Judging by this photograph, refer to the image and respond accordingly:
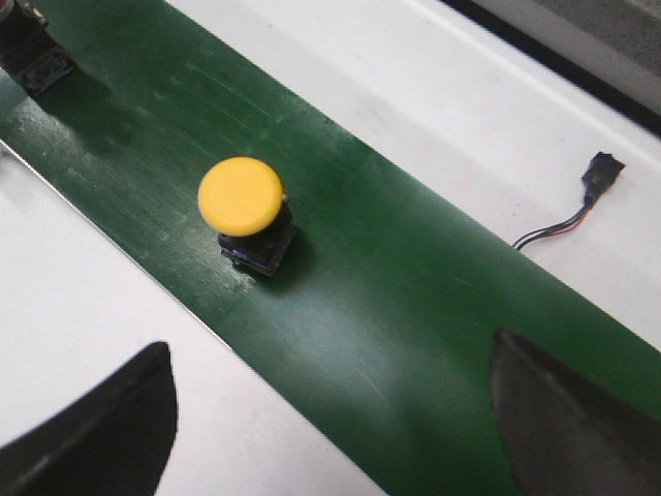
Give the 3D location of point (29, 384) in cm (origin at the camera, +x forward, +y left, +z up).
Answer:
(34.0, 19.8, -9.9)

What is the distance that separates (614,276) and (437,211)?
0.481 ft

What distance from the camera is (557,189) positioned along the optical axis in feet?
1.23

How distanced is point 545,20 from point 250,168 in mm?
282

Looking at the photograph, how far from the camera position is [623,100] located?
1.296 feet

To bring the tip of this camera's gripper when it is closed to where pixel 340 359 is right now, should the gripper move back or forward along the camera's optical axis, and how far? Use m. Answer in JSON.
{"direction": "forward", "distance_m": 0.158}

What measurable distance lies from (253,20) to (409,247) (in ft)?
0.85

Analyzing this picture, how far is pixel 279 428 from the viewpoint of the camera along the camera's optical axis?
0.33 metres

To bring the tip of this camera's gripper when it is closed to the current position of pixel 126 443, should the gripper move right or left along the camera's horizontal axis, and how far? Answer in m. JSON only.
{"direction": "left", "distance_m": 0.037}

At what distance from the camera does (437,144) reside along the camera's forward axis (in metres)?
0.39

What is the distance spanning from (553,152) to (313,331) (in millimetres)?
236

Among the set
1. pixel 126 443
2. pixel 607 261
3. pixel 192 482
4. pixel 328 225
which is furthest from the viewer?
pixel 607 261

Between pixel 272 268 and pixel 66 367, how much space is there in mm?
176

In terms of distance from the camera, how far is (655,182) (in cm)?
37.6

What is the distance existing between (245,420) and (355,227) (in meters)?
0.15

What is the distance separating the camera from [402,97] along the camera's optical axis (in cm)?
40.3

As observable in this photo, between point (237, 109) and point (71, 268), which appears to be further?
point (71, 268)

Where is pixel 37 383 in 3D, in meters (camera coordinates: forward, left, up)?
(0.340, 0.192, -0.098)

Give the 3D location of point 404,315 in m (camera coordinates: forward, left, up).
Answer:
(0.281, -0.042, -0.044)

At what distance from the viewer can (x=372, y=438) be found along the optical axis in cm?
26.1

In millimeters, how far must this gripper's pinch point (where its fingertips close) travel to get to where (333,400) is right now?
160

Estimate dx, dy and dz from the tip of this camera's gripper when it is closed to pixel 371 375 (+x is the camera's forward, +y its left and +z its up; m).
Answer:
(0.155, -0.020, -0.042)

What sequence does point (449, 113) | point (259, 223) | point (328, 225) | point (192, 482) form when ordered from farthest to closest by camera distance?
point (449, 113) > point (192, 482) > point (328, 225) > point (259, 223)

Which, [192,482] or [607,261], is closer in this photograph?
[192,482]

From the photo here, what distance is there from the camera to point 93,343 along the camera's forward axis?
34.9 centimetres

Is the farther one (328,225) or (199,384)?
(199,384)

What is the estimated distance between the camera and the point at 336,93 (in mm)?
405
